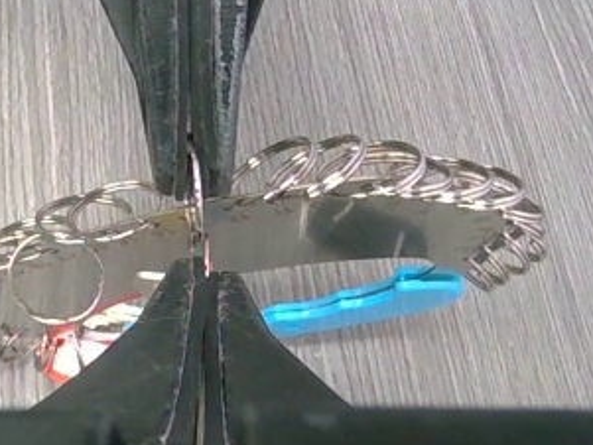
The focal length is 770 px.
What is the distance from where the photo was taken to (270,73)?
33.7 centimetres

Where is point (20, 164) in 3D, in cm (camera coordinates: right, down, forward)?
(-11.1, -2.3, 30.2)

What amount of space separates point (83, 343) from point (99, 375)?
0.19m

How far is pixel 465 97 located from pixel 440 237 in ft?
0.60

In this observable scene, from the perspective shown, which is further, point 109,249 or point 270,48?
point 270,48

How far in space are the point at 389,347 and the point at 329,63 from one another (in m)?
0.13

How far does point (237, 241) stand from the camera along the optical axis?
0.569ft

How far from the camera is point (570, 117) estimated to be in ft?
1.18

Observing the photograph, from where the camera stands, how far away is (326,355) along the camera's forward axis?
11.83 inches

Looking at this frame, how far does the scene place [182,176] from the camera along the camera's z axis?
0.15 m

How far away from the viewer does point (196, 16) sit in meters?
0.14

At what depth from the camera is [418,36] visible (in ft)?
1.17

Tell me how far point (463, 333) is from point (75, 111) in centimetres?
18.1

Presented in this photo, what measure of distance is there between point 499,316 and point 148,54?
8.77 inches

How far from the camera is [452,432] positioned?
0.116 feet

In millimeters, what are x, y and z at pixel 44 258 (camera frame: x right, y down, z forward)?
(-62, 9, 185)

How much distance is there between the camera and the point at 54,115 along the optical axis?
1.022ft

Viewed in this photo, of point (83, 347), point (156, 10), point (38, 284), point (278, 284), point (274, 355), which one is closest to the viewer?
point (274, 355)

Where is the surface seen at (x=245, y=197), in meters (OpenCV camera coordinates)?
(-0.011, -0.005, 0.159)

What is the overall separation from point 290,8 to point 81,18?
9.4cm

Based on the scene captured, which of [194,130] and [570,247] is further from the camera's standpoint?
[570,247]

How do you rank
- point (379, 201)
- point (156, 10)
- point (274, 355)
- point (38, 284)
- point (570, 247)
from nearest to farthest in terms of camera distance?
point (274, 355), point (156, 10), point (379, 201), point (38, 284), point (570, 247)

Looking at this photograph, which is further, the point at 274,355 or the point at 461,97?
the point at 461,97
